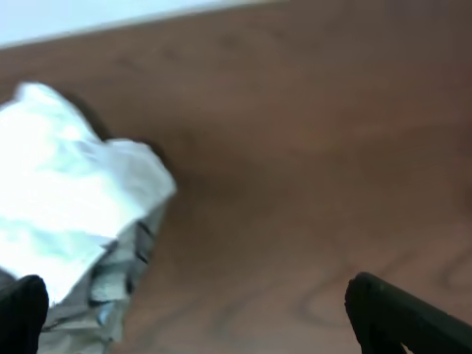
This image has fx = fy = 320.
- On which side, left or right, of the fingers is the white garment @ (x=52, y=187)?
- Left.
- After going 20 inches forward, am I still short of the white garment? Answer yes or no.
- No.
